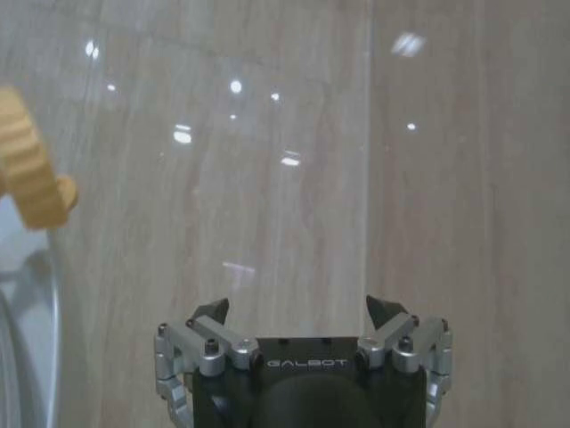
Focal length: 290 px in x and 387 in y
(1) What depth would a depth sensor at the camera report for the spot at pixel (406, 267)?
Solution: I'd say 37.9cm.
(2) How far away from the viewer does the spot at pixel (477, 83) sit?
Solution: Roughly 29.4cm from the viewpoint.
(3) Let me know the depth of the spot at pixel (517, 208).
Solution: Roughly 24.0cm from the viewpoint.
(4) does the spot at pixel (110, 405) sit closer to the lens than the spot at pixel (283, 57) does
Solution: yes
